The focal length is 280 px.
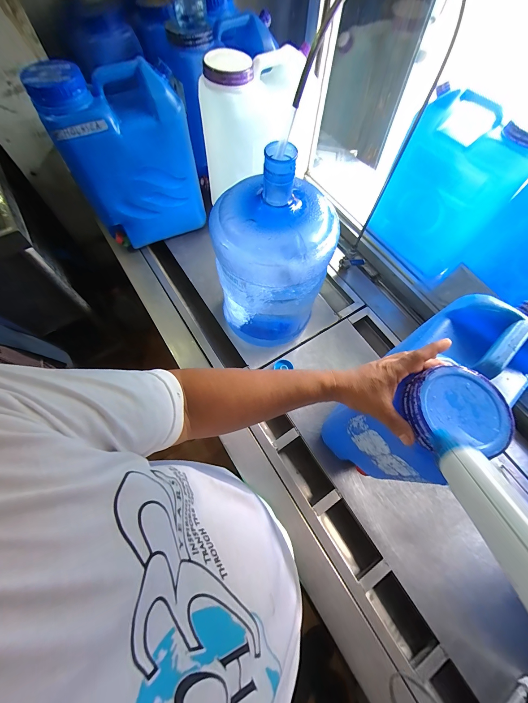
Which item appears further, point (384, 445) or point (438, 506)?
point (438, 506)

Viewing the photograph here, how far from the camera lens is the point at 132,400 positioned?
28.0 centimetres

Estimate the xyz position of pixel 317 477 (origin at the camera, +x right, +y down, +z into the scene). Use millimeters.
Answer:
(139, 331, 724)

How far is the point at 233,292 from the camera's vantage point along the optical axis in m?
0.620

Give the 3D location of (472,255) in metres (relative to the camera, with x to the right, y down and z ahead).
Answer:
(0.561, -0.258, 0.748)

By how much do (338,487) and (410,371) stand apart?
0.439 m

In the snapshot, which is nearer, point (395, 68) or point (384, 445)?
point (384, 445)

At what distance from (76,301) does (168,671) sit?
3.229ft

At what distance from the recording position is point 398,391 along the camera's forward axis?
0.384m

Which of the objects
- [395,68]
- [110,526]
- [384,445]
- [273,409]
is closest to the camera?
[110,526]

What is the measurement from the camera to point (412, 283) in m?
0.857

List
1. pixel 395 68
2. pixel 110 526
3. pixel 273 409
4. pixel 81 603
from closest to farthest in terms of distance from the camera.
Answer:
pixel 81 603
pixel 110 526
pixel 273 409
pixel 395 68

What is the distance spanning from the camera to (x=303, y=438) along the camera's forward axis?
2.353 feet

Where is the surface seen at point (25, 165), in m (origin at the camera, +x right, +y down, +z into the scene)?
(-0.854, -0.665, 0.993)

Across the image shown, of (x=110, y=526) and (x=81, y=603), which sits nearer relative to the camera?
(x=81, y=603)

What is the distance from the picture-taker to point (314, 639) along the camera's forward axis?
976 millimetres

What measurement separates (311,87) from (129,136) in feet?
1.643

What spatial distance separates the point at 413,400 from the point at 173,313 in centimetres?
82.3

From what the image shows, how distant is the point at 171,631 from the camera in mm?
208

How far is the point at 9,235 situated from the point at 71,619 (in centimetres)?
84.3

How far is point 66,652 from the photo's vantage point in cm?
14.5

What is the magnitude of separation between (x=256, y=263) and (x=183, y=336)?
630mm

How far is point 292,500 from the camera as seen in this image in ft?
2.213
